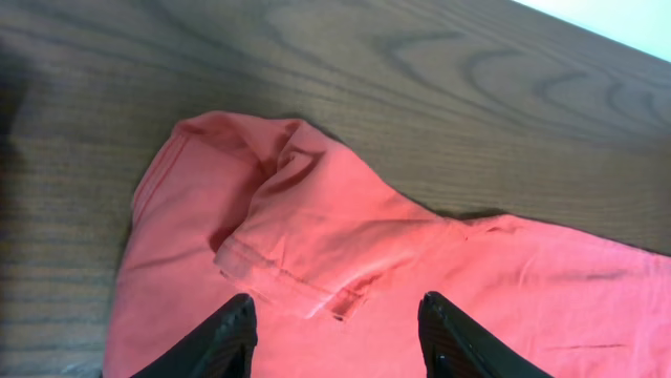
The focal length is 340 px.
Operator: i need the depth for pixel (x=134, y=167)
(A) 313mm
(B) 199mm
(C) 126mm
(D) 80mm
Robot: B
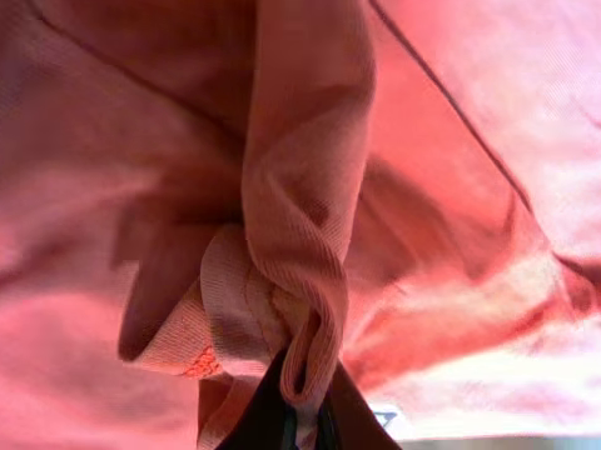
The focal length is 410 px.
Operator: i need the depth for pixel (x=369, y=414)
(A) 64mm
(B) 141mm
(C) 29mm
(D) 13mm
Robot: A
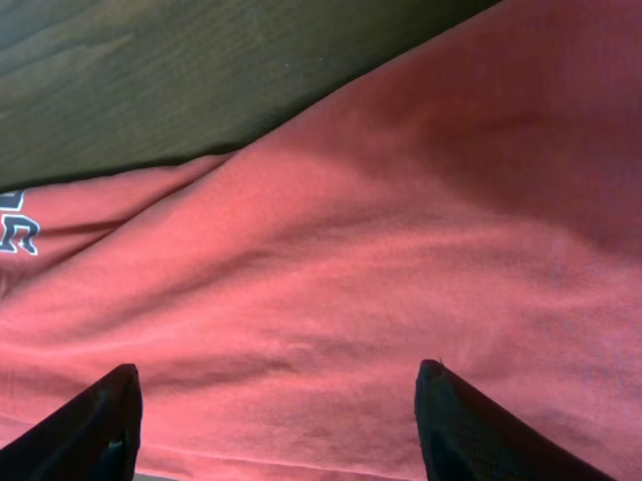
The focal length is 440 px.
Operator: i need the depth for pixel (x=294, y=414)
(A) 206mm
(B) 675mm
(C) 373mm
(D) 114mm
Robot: A
